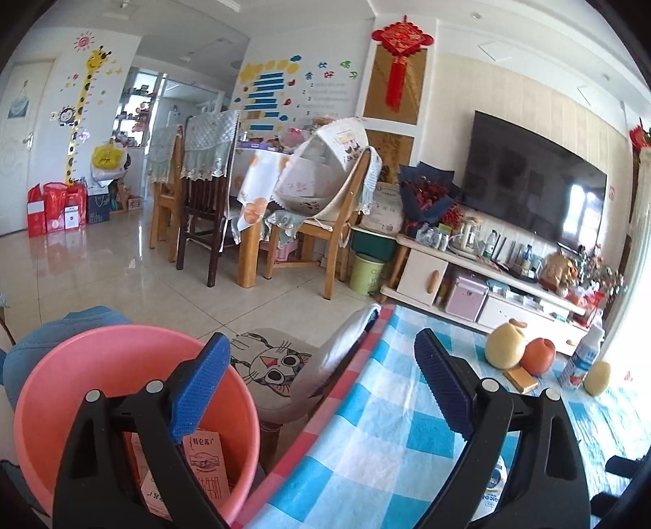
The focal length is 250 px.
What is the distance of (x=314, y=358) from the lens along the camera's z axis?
12.39 inches

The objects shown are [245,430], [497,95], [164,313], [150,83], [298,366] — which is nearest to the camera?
[245,430]

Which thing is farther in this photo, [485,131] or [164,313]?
[485,131]

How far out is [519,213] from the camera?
123.9 cm

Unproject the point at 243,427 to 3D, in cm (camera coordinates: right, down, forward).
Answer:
(-5.7, 11.8, 14.9)

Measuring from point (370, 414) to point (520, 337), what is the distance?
11.63 inches

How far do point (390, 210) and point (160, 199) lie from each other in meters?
1.62

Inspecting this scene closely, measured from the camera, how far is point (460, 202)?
1416mm

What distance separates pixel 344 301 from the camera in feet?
4.89

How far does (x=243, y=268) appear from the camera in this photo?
1357 millimetres

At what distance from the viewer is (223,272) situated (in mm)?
1516

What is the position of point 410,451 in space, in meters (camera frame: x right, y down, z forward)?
(0.086, 0.178, 0.180)

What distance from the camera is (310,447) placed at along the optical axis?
0.17m

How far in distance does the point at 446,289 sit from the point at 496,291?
32.7 centimetres

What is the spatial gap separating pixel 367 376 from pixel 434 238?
123.4cm

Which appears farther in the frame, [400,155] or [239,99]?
[239,99]

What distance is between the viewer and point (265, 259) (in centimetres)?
162.4
